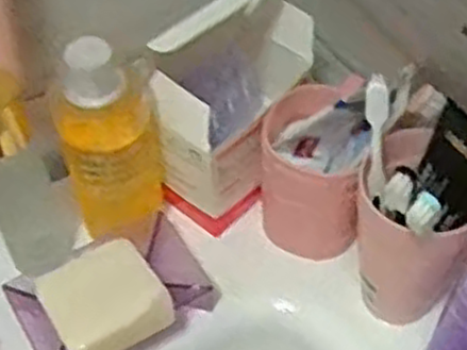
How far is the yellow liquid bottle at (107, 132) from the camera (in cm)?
54.7
